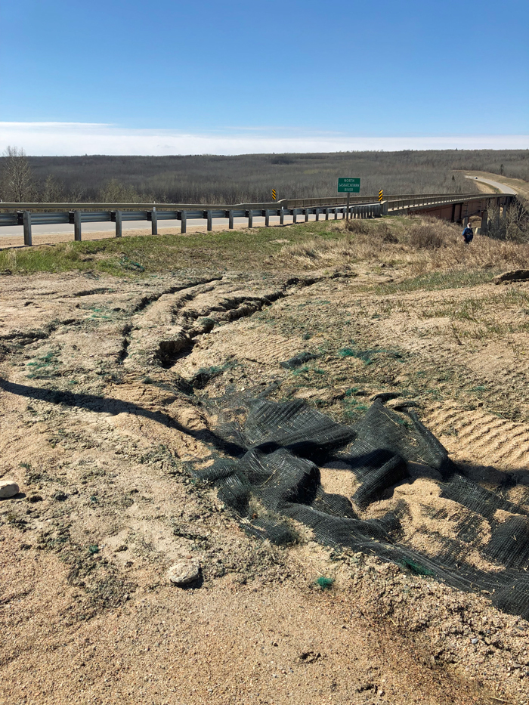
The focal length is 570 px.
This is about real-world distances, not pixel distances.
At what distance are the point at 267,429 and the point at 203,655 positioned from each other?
337 centimetres

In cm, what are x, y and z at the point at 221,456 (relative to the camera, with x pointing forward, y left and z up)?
(563, 43, -103)

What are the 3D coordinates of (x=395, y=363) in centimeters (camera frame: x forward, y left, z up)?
(794, -183, -15)

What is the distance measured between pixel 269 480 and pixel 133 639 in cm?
217

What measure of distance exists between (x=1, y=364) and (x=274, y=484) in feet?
14.2

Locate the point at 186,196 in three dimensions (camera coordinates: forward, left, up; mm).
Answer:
(72312, 9953, 19906)

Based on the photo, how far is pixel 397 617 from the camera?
3.52m

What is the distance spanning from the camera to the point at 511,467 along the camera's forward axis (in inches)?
213

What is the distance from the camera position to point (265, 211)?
28.2 metres

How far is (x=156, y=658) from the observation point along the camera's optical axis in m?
3.07

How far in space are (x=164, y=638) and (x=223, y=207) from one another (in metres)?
34.7

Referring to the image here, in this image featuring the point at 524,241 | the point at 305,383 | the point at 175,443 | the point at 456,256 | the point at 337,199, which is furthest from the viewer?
the point at 337,199

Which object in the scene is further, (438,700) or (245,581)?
(245,581)

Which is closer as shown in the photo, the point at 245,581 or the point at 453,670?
the point at 453,670

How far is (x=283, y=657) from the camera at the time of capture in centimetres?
313

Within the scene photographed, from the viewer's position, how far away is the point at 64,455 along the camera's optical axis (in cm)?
525

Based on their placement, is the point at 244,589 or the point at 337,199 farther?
the point at 337,199

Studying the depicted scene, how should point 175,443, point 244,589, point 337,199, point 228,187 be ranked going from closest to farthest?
point 244,589, point 175,443, point 337,199, point 228,187

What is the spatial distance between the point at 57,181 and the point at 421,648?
84.4 metres

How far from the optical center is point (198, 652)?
313 cm

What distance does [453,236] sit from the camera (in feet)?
86.4

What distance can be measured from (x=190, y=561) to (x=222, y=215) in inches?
870

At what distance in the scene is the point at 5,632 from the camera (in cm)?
316
